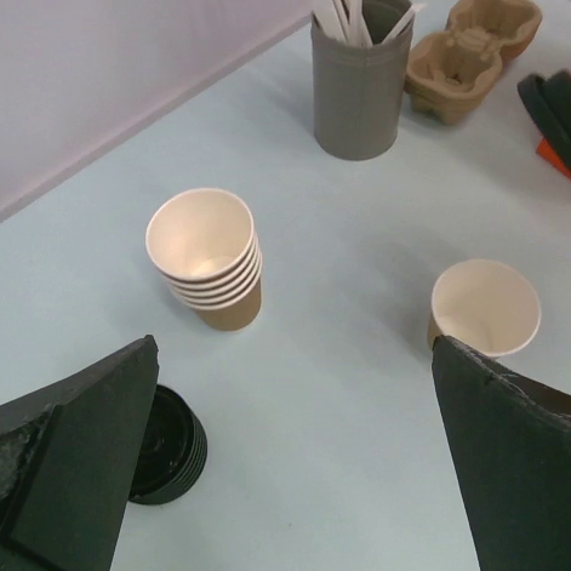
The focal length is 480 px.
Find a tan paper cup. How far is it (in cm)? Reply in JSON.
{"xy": [484, 302], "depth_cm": 44.6}
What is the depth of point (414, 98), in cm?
57.6
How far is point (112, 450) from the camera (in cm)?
11.3
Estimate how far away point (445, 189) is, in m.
0.55
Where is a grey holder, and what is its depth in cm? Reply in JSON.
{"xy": [358, 81], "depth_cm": 47.8}
